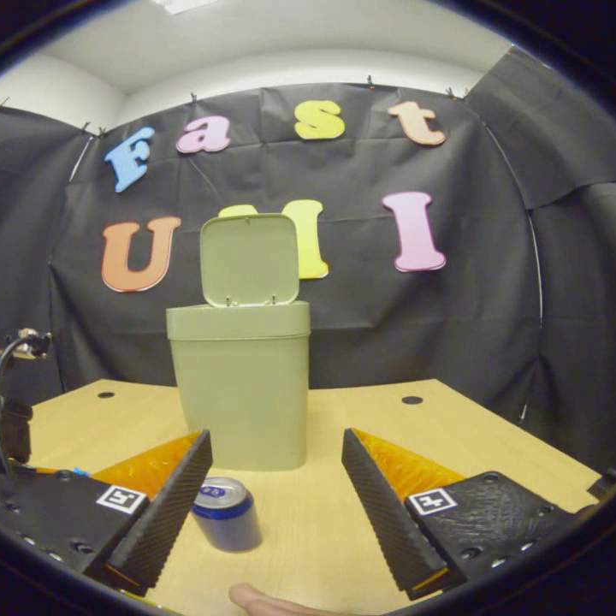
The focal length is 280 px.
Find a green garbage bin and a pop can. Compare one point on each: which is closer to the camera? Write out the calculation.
Green garbage bin: pixel (241, 393), depth ≈ 34.9 cm
Pop can: pixel (226, 512), depth ≈ 17.2 cm
Compare the depths: 17.2 < 34.9
Answer: pop can
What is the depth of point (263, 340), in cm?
33.8
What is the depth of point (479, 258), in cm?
69.0
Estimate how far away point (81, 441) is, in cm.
39.4
